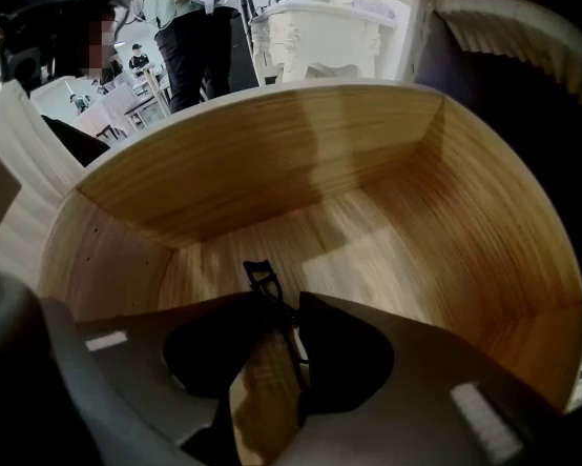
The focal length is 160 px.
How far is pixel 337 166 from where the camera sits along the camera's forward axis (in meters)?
0.114

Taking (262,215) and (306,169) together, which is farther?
(262,215)

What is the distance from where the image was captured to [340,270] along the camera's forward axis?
0.126m

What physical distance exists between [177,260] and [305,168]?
0.142 meters

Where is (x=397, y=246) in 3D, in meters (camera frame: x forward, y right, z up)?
(0.131, 0.097, -0.014)

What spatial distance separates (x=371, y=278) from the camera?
12.3cm

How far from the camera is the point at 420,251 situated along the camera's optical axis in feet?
0.419

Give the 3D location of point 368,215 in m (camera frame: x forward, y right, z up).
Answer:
(0.143, 0.074, 0.016)

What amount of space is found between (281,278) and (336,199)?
9.1cm

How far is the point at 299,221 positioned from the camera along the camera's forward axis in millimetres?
144

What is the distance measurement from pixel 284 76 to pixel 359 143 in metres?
0.618

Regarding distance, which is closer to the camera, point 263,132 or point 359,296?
point 263,132

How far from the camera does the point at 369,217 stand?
0.142 meters

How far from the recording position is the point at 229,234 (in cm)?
14.1

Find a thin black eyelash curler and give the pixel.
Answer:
[264,282]

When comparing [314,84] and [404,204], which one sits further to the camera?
[404,204]

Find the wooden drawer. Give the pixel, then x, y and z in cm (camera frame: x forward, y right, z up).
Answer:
[294,177], at (10.9, 0.3, 4.0)

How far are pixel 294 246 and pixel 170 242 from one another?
11.1 cm

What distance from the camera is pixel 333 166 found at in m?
0.113
